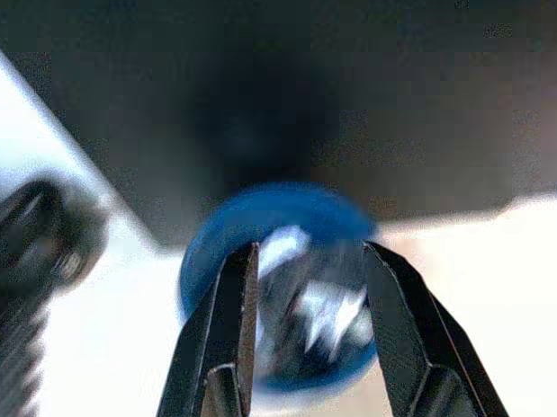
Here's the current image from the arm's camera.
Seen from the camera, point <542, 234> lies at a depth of thirty-three inches.
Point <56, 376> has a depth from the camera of twenty-seven inches.
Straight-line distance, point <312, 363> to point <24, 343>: twenty-three inches.
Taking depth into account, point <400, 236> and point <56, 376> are thirty inches apart.
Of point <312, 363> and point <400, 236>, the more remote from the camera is point <400, 236>.
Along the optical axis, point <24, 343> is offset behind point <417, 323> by twenty-five inches.
